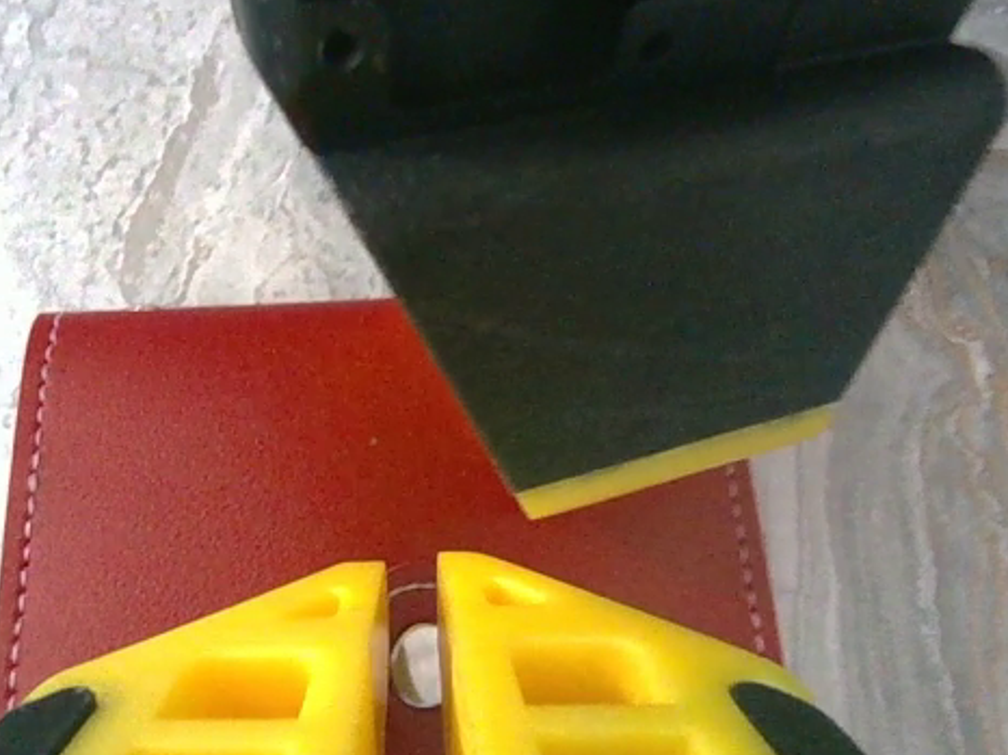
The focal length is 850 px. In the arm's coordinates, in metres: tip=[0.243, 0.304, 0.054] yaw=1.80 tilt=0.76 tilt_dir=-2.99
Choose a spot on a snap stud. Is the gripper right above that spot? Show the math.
Snap stud: pixel (414, 663)
Going straight down, the gripper lands at: (403, 589)
Error right in the picture ~ 0.001 m
Error up in the picture ~ -0.008 m
Picture right, in the arm's axes = (cos(yaw), sin(yaw)) = (cos(1.80), sin(1.80)) = (-0.227, 0.974)
Picture up, in the arm's axes = (-sin(yaw), cos(yaw)) = (-0.974, -0.227)
Move = error right * picture right + error up * picture up = 0.001 * (-0.227, 0.974) + (-0.008) * (-0.974, -0.227) = (0.008, 0.003) m
Target = tip + move = (0.243, 0.304) + (0.008, 0.003) = (0.251, 0.307) m
Distance to move = sqrt(0.008**2 + 0.003**2) = 0.009 m
Lined up (within 0.02 m)? 0.009 < 0.02, so yes
